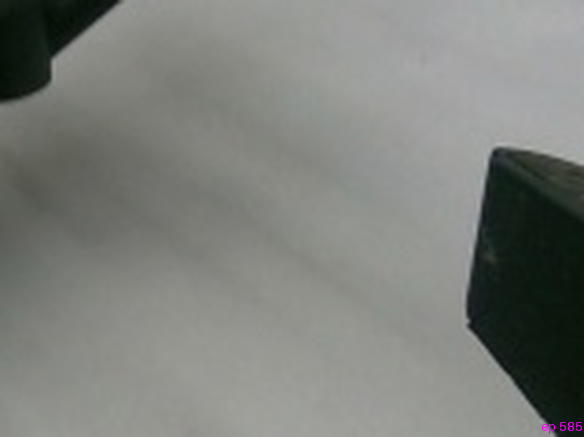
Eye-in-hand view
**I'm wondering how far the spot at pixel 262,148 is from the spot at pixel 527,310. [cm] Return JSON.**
{"value_cm": 18.0}

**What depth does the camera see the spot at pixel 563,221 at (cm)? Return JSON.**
{"value_cm": 9.5}

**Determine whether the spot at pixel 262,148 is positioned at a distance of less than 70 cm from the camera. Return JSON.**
{"value": true}

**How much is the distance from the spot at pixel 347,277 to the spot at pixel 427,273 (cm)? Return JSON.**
{"value_cm": 2.3}

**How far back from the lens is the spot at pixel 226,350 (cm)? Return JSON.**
{"value_cm": 23.5}

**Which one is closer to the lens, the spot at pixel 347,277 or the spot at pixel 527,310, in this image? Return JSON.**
{"value": "spot at pixel 527,310"}

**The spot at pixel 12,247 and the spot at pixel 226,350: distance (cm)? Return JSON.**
{"value_cm": 9.3}

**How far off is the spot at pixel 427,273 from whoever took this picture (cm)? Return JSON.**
{"value_cm": 23.6}

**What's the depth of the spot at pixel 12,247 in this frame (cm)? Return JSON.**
{"value_cm": 27.4}

